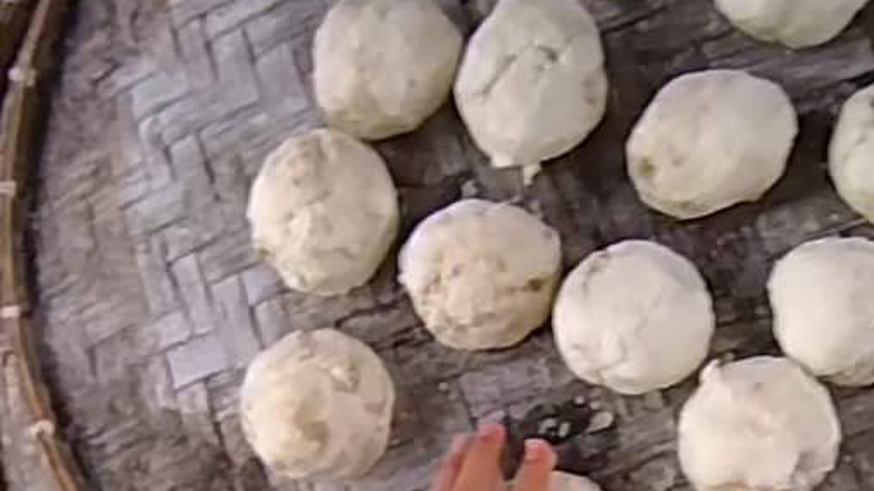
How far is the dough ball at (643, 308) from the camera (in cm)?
57.5
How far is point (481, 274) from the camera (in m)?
0.555
